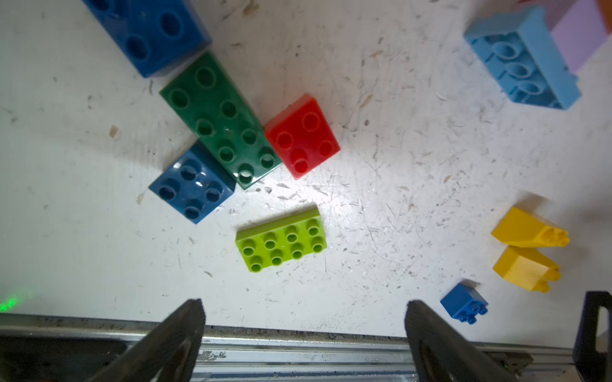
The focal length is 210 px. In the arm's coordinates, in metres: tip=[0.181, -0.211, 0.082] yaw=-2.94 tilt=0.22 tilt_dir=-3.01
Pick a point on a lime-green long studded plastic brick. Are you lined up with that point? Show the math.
Lime-green long studded plastic brick: at (281, 243)
Spot straight below the gripper: (285, 224)
Error right in the picture ≈ -0.004 m
Error up in the picture ≈ -0.015 m
Picture right, in the arm's axes = (cos(yaw), sin(yaw)) = (cos(-2.94), sin(-2.94)) = (-0.980, -0.200)
Picture up, in the arm's axes = (-sin(yaw), cos(yaw)) = (0.200, -0.980)
Move = error right × picture right + error up × picture up = -0.004 × (-0.980, -0.200) + (-0.015) × (0.200, -0.980) = (0.001, 0.015) m
New position = tip + move = (0.181, -0.211) + (0.001, 0.015) = (0.182, -0.196) m
Length of the move = √(0.001² + 0.015²) = 0.015 m
Lined up (within 0.02 m)? 0.015 < 0.02, so yes
